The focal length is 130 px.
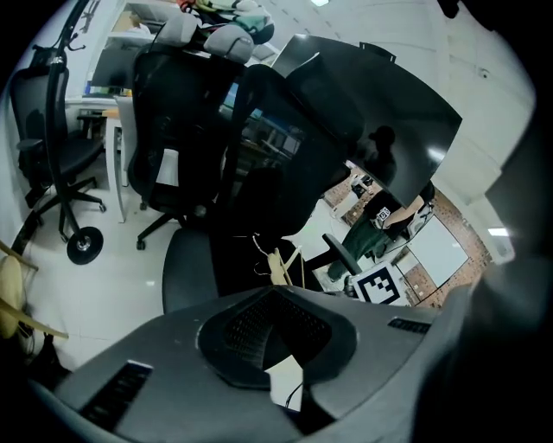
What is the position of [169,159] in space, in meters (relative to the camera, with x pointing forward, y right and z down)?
(0.424, -0.423, -0.239)

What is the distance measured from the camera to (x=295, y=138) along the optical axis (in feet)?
1.29

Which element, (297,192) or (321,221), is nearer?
(297,192)

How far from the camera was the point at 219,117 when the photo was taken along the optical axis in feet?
1.45

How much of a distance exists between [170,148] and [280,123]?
0.43 meters

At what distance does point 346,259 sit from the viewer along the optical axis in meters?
0.50

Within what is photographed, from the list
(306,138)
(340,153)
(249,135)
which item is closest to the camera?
(249,135)

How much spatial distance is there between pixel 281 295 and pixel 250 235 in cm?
51.2

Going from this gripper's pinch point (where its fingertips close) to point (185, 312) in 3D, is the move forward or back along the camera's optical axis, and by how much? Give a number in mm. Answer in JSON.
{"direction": "back", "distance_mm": 50}

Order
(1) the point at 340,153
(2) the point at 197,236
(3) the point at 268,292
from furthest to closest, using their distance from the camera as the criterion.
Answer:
(1) the point at 340,153 → (2) the point at 197,236 → (3) the point at 268,292

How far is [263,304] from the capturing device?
89mm

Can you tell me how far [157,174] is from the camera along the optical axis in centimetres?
43.3

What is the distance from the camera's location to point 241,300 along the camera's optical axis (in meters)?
0.08

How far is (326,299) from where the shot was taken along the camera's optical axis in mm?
76

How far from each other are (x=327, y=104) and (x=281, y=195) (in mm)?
358

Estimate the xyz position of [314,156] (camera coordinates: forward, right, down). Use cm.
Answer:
(46.4, 16.0, -24.0)

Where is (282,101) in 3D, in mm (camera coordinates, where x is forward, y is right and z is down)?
(301, 25, -335)

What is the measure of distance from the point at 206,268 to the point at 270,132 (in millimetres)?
388

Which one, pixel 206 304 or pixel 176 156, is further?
pixel 176 156

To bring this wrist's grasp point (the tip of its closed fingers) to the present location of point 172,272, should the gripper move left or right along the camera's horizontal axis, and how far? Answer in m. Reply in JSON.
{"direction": "left", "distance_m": 0.162}

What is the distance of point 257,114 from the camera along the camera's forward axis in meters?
0.30

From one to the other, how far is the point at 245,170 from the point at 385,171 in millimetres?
713

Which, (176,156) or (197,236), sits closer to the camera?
(197,236)

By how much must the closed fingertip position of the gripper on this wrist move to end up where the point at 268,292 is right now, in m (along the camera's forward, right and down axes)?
(-0.015, -0.012, 0.006)

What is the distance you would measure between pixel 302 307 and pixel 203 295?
6.29 inches

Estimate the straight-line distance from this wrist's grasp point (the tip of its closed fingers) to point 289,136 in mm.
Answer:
422

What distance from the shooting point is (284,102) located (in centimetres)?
30.5
